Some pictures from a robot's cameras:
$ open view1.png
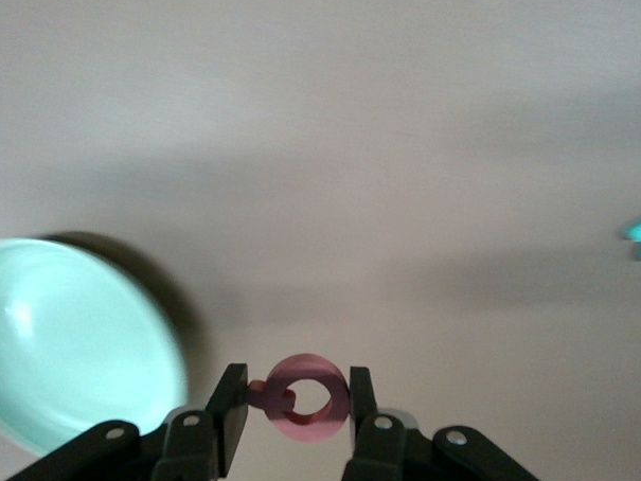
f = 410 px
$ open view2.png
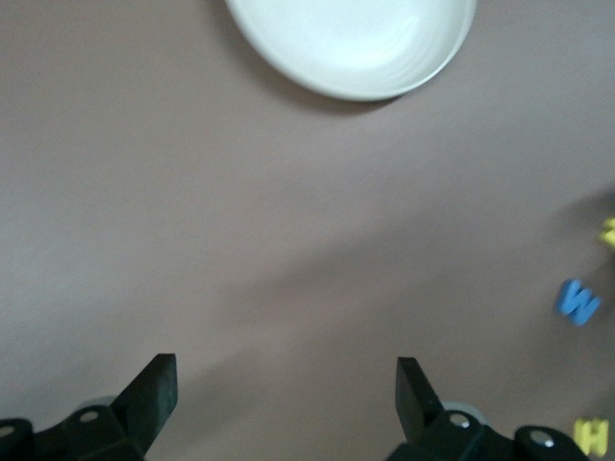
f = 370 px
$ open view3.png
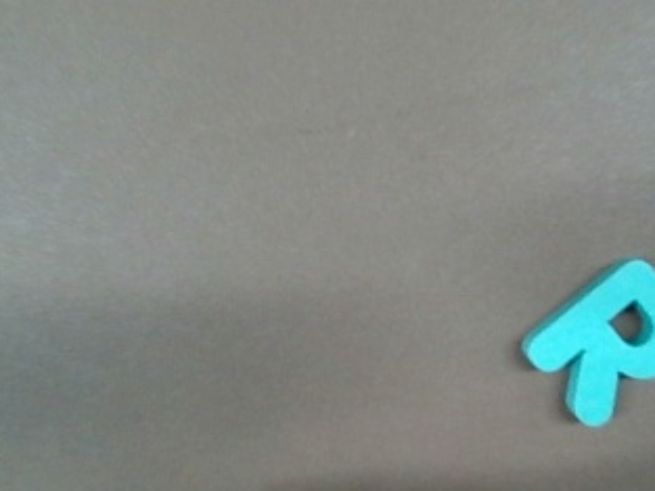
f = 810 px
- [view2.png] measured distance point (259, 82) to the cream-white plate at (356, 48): 8.2 centimeters
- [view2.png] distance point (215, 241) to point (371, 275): 12.5 centimeters
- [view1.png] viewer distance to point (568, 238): 24.5 centimeters
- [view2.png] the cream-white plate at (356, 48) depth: 29.1 centimeters
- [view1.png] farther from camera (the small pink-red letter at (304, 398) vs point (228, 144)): The small pink-red letter at (304, 398)
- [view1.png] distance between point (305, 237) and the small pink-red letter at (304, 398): 12.7 centimeters
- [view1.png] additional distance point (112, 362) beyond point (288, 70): 8.2 centimeters
